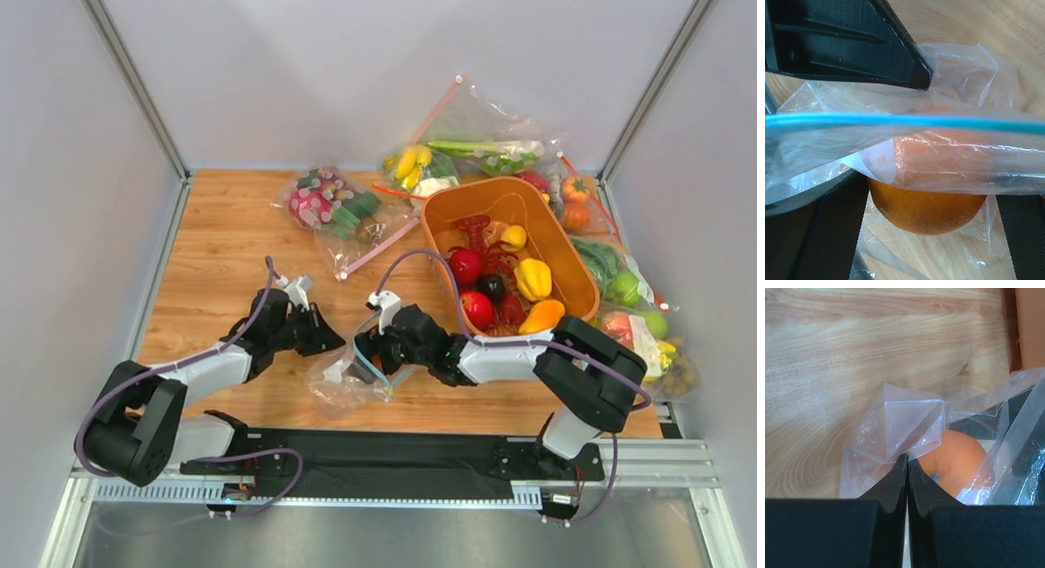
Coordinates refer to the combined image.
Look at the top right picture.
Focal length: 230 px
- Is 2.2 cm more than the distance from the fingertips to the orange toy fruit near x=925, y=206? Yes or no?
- no
